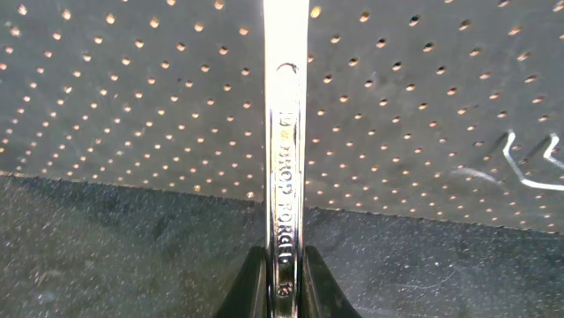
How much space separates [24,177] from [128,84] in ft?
0.674

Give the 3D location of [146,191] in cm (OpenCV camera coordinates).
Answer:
(-13.3, 3.2, 29.3)

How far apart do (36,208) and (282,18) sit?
0.327 metres

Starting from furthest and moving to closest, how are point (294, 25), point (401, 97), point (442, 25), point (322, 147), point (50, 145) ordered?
point (50, 145) > point (322, 147) > point (401, 97) > point (442, 25) > point (294, 25)

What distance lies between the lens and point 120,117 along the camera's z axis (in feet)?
0.735

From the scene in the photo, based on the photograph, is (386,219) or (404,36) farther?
(386,219)

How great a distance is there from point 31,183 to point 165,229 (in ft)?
0.522

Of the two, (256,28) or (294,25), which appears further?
(256,28)

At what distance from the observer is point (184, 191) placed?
0.291m

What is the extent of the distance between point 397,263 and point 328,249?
0.062m

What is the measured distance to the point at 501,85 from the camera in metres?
0.170

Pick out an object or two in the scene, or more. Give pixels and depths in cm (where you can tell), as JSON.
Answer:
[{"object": "wire holder", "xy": [527, 183]}, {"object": "wrench", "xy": [286, 168], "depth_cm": 8.0}]

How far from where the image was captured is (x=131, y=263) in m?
0.250

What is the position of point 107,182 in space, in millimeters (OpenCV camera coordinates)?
(-173, 23, 293)

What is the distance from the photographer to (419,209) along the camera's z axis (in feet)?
0.896

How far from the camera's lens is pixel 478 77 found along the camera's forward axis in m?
0.168

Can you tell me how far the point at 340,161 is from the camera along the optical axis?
235 mm

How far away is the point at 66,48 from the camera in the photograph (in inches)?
7.21
